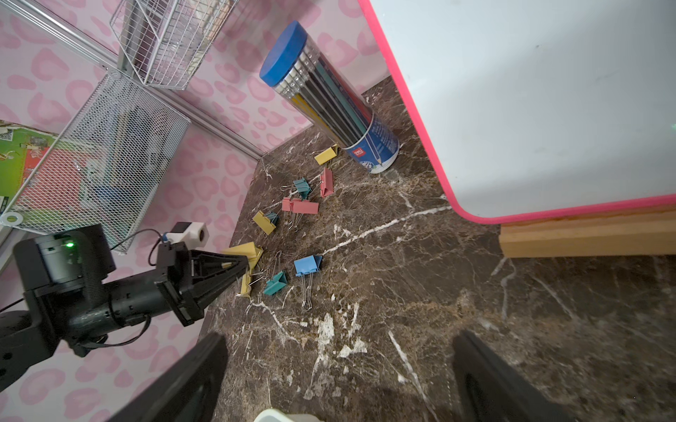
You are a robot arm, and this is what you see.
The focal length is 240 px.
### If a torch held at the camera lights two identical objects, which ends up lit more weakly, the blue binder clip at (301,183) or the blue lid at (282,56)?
the blue binder clip

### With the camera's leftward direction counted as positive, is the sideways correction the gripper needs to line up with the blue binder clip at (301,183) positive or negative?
positive

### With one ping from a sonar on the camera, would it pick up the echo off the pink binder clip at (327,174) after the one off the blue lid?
yes

